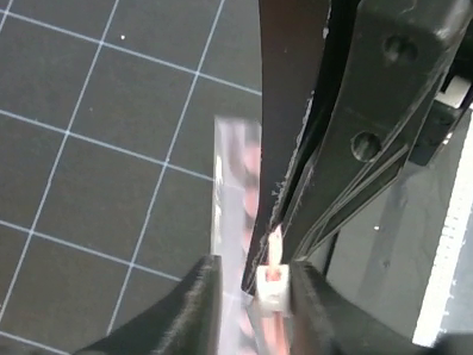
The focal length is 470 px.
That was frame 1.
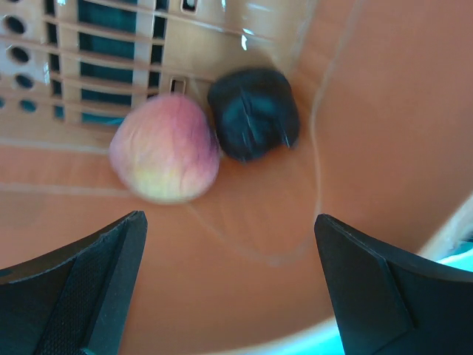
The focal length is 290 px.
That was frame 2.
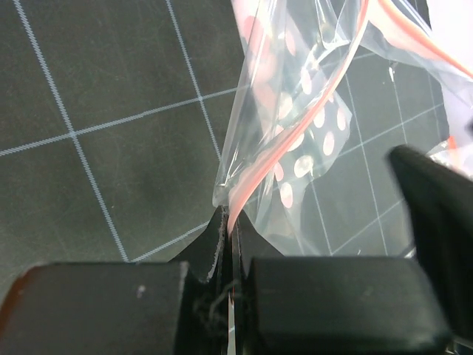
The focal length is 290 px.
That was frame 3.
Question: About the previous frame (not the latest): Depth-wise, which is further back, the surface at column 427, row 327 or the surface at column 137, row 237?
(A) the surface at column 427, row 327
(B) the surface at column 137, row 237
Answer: B

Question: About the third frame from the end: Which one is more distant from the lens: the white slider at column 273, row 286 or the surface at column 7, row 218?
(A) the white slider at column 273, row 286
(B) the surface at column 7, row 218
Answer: B

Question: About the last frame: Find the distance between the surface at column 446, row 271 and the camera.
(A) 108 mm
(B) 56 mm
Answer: A

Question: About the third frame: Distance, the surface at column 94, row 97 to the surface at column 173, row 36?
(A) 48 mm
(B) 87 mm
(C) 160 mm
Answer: B

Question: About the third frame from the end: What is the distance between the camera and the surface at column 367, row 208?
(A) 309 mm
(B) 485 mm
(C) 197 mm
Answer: B

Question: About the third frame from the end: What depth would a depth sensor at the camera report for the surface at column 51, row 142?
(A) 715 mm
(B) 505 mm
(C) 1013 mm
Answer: B

